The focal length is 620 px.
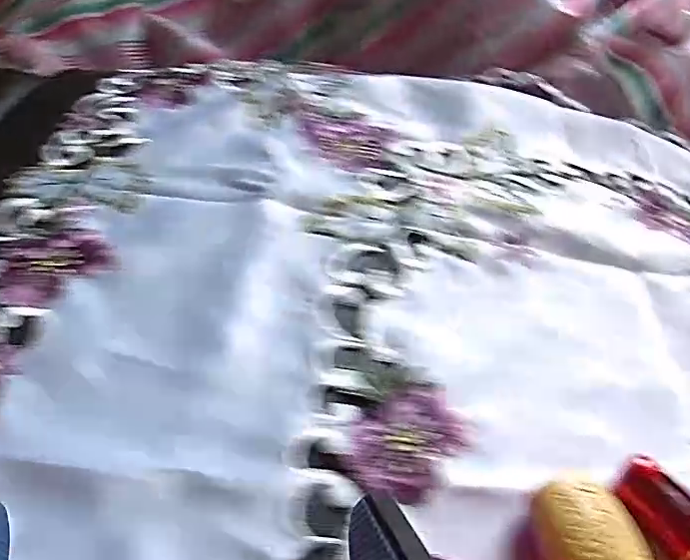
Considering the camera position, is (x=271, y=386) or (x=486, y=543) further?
(x=271, y=386)

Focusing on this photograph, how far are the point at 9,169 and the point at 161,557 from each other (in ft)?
0.851

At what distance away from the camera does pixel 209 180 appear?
1.126ft

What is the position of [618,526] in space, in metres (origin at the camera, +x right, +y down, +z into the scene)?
(0.110, 0.088, 0.206)

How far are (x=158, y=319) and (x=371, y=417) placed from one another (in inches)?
4.11

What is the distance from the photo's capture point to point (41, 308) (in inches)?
10.12

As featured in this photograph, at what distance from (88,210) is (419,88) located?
0.263 m

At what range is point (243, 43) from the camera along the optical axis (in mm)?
594

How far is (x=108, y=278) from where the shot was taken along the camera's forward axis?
278 millimetres

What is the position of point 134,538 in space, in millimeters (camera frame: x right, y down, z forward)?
(-71, 92, 193)

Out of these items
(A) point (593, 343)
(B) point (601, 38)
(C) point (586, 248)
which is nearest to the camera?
(A) point (593, 343)

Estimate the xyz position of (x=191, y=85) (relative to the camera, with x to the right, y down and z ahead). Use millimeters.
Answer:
(-104, -142, 416)

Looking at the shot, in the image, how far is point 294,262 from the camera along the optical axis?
1.010 ft

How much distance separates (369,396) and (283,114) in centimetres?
22.0

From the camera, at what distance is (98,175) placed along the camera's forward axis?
1.094 feet

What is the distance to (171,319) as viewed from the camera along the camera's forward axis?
267mm

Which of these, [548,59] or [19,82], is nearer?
[19,82]

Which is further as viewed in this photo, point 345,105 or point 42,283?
point 345,105

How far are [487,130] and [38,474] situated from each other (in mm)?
362

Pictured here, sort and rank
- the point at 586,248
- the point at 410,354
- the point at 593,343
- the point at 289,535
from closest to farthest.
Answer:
the point at 289,535 < the point at 410,354 < the point at 593,343 < the point at 586,248

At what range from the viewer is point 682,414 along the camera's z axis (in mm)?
282

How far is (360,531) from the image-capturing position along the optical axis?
10.7cm

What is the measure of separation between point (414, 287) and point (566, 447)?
10.9 cm
